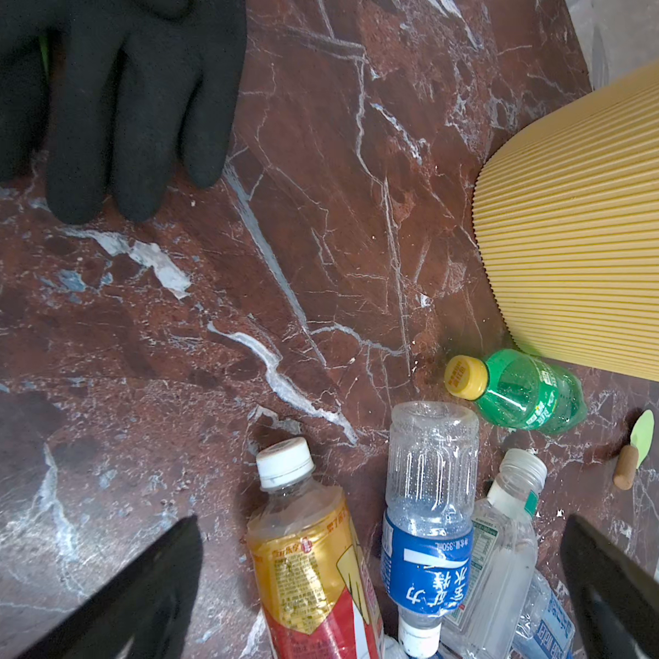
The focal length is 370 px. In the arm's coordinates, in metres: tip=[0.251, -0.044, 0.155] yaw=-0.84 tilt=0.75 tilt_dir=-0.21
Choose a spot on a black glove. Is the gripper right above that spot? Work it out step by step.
Black glove: at (153, 56)
Spot straight below the gripper: (219, 413)
Gap right in the image: about -0.031 m
Gap up in the image: about 0.163 m
Image right, in the arm's axes = (cos(yaw), sin(yaw)) = (cos(-0.84), sin(-0.84)) = (0.667, -0.745)
Image up, in the arm's axes = (-sin(yaw), cos(yaw)) = (0.745, 0.667)
Move = gap right * image right + gap up * image up = -0.031 * (0.667, -0.745) + 0.163 * (0.745, 0.667) = (0.101, 0.132) m
Target = tip + move = (0.251, -0.044) + (0.101, 0.132) = (0.352, 0.088) m
Distance to move = sqrt(0.101^2 + 0.132^2) = 0.166 m
Lined up (within 0.02 m)? 0.166 >= 0.02, so no
